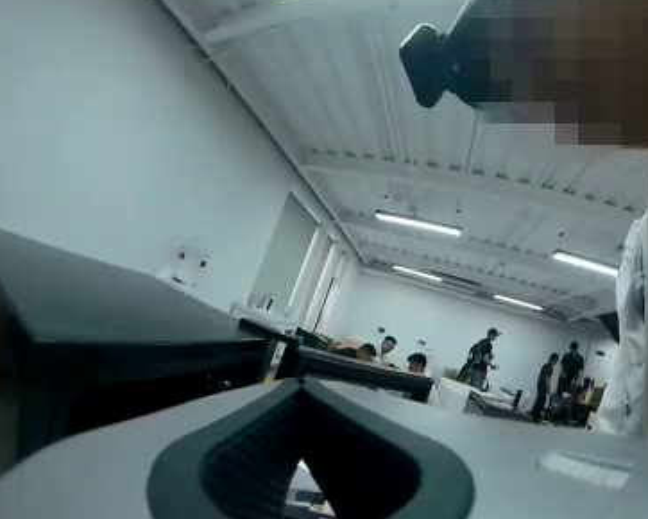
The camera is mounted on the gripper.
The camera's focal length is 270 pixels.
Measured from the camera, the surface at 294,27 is 1.58m away.
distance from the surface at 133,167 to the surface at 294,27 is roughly 1.58m
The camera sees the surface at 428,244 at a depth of 4.50m.
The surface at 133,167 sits 1.66m from the camera.
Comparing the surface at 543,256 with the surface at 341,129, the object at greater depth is the surface at 543,256.
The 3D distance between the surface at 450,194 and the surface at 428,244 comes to 1.49m.
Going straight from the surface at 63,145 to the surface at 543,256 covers 5.67m.
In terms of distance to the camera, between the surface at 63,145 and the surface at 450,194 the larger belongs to the surface at 450,194.
